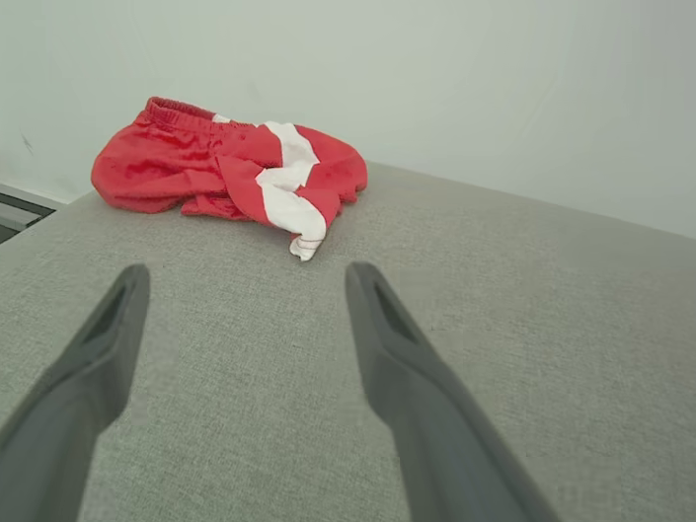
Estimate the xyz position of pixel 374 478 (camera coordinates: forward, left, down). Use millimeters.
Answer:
(222, -12, 98)

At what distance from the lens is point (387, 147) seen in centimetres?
73.0

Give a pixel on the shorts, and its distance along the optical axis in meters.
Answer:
[222,171], 0.373 meters

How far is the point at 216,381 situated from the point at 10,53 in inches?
33.79

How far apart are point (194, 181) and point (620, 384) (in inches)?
12.03

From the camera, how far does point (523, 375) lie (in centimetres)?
28.7

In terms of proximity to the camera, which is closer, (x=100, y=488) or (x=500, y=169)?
(x=100, y=488)

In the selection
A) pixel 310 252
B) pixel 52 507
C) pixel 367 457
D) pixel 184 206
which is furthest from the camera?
pixel 184 206

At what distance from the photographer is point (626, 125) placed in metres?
0.67

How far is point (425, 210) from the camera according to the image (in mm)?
441

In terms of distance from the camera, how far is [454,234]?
41.1 cm

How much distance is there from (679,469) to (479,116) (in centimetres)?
52.4

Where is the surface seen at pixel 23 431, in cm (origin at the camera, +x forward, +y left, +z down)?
(5.8, 4.5, 2.4)

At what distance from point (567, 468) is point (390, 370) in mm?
202

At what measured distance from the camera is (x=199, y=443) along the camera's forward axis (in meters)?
0.21

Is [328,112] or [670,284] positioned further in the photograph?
[328,112]

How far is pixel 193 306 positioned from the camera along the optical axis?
283 mm

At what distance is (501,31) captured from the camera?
643 mm
